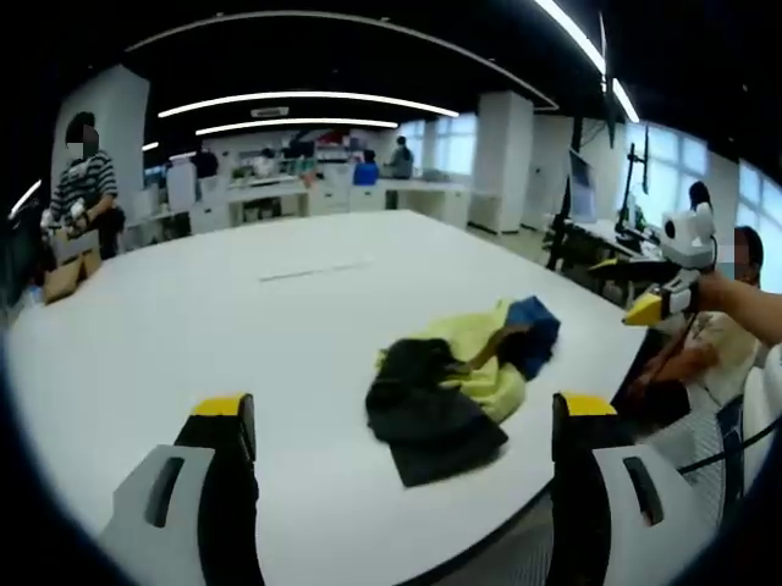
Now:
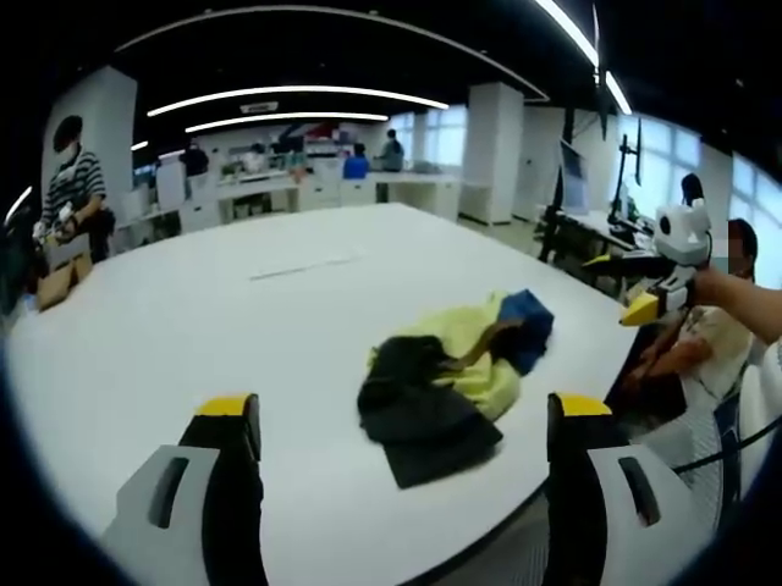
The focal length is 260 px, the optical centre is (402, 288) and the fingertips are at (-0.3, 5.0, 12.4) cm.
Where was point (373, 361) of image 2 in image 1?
[381, 363]
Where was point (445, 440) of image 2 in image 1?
[451, 440]
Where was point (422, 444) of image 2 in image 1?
[428, 445]
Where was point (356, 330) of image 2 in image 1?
[364, 332]
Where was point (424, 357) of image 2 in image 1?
[432, 359]
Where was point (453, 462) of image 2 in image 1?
[458, 462]
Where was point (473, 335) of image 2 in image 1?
[481, 339]
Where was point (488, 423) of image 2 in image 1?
[493, 425]
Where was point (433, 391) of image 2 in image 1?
[440, 393]
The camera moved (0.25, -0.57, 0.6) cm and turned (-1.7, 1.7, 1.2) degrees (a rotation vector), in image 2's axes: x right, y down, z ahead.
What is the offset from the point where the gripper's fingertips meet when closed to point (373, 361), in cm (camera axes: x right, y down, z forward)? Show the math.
Match in image 1: (381, 363)
Lens distortion: small
Without the rotation = (381, 363) rotated by (1.7, -1.7, -1.2) degrees = (375, 355)
Disparity in y = 355 - 361 = -6 px, too small to triangulate
Estimated depth ≈ 30.4 cm
Right of the camera ≈ -3.5 cm
Down from the camera ≈ 8.9 cm
From the fingertips = (right, down, depth) - fingertips = (-3.5, 8.9, 30.4) - (-0.3, 5.0, 12.4) = (-3.2, 3.9, 18.0) cm
If I closed now, would that point be between the fingertips? no
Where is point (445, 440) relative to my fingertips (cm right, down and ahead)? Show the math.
Match in image 1: (451, 440)
Lens distortion: too large to triangulate
Estimated depth ≈ 21.2 cm
Right of the camera ≈ 4.1 cm
Down from the camera ≈ 14.3 cm
From the fingertips = (right, down, depth) - fingertips = (4.1, 14.3, 21.2) - (-0.3, 5.0, 12.4) = (4.4, 9.3, 8.8) cm
If I closed now, would that point be between the fingertips? no
